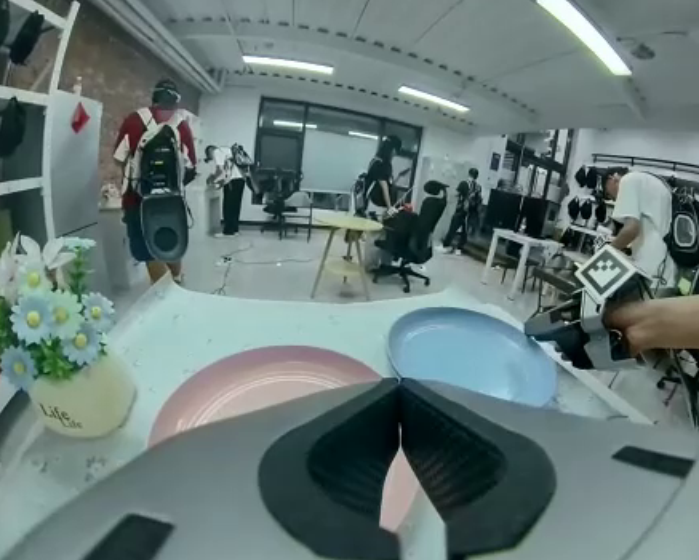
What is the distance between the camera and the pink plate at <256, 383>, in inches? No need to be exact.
11
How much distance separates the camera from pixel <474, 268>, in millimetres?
3493
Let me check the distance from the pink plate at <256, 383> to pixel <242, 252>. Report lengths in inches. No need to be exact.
127
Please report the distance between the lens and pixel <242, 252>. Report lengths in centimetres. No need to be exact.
319
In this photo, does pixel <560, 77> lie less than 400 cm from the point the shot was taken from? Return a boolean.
true
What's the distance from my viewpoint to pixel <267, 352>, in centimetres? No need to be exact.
31
